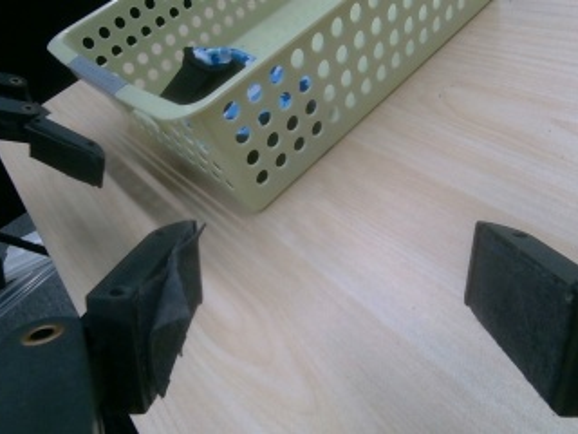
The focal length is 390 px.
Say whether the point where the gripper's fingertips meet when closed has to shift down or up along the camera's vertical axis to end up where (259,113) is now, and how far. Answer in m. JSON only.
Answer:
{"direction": "up", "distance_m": 0.058}

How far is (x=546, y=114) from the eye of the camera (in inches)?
8.46

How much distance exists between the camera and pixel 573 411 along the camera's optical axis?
0.223ft

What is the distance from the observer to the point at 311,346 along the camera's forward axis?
0.580ft

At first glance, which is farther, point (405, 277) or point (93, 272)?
point (93, 272)

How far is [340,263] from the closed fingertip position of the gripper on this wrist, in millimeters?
89

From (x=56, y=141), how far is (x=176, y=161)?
0.100m

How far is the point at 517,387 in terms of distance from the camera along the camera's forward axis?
0.143 meters

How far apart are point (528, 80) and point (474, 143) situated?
0.203 ft

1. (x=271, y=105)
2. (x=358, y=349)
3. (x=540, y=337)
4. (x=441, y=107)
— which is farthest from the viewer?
(x=441, y=107)

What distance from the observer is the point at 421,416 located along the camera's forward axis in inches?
5.79

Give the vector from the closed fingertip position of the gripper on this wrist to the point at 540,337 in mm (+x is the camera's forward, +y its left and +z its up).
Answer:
(-39, -36, -16)

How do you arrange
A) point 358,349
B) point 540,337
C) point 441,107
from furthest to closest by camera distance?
1. point 441,107
2. point 358,349
3. point 540,337

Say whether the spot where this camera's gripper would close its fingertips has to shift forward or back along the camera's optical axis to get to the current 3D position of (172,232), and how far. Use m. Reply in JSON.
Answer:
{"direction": "back", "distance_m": 0.022}

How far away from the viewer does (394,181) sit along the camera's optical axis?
0.219 m

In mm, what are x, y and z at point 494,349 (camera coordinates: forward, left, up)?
(153, -81, -53)

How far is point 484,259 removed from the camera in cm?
9.2

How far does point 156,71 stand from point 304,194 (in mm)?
204

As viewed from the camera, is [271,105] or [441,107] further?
[441,107]

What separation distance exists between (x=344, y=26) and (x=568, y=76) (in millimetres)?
140

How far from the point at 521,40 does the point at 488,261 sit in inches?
9.43

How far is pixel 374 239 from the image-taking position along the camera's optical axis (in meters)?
0.200

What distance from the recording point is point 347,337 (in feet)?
0.572

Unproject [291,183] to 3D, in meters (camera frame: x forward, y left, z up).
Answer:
(0.237, -0.002, 0.020)

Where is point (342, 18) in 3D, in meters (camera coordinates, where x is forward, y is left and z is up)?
(0.200, -0.027, 0.101)

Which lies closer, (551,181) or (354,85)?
(551,181)

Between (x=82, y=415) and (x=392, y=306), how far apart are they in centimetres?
14.8
